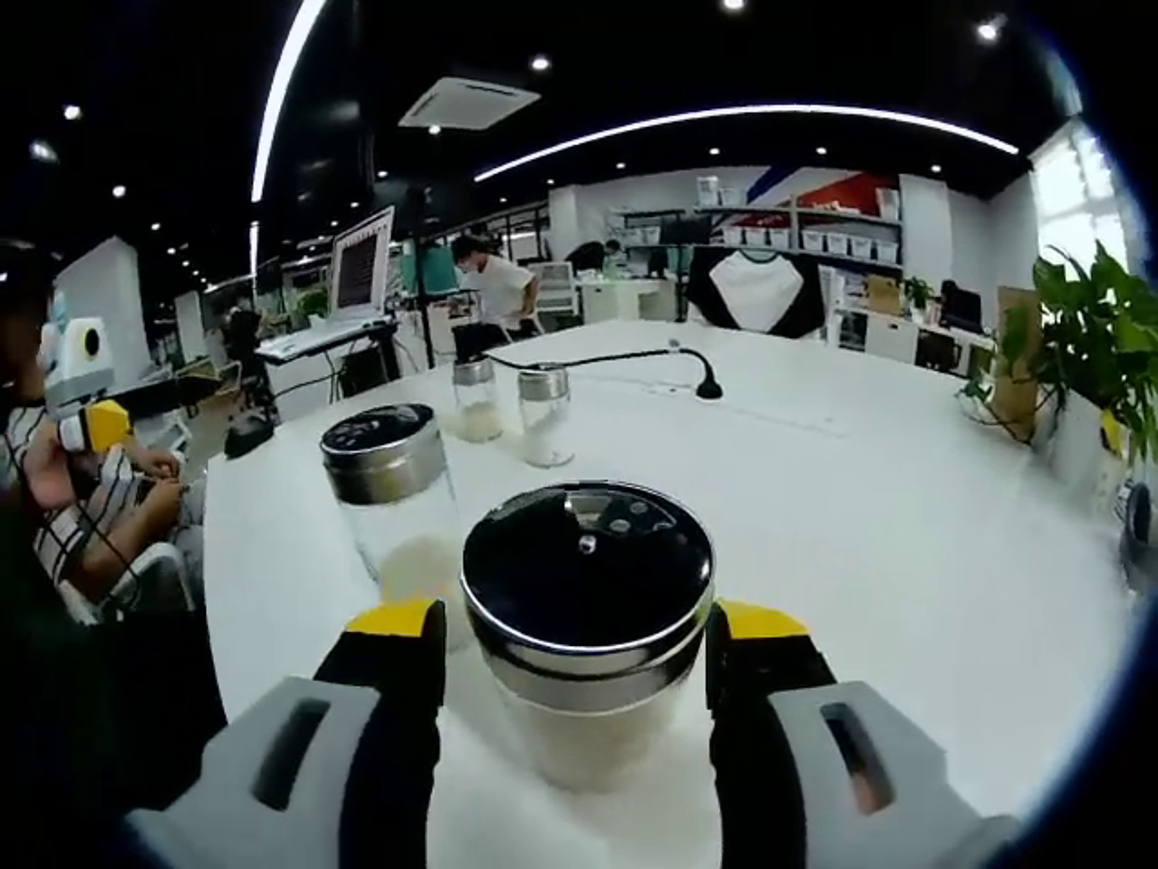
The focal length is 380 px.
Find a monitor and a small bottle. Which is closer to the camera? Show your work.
Monitor: at (359, 267), depth ≈ 71.6 cm
Small bottle: at (545, 390), depth ≈ 32.0 cm
Comparison: 32.0 < 71.6
Closer: small bottle
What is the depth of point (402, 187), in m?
1.641
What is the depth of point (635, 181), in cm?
501.1
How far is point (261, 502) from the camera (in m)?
0.298
